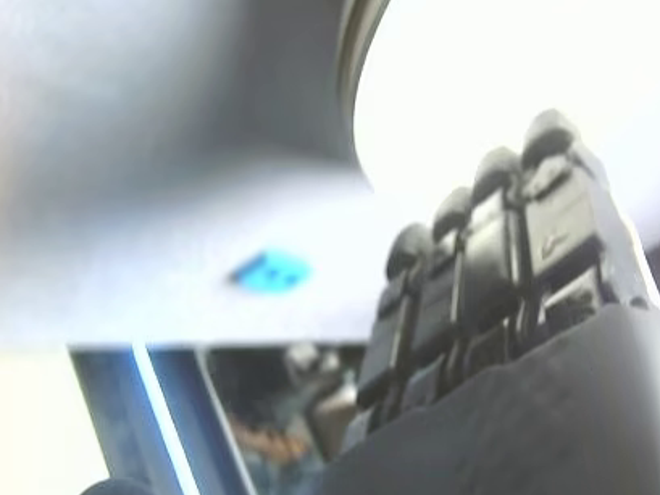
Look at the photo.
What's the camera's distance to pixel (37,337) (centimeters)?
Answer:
27.9cm
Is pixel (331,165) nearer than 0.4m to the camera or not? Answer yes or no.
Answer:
yes
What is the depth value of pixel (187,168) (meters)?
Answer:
0.222m
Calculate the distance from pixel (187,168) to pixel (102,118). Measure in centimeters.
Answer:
4.0cm
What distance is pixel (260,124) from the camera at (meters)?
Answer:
0.217m
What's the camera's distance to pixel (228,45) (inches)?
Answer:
7.2in
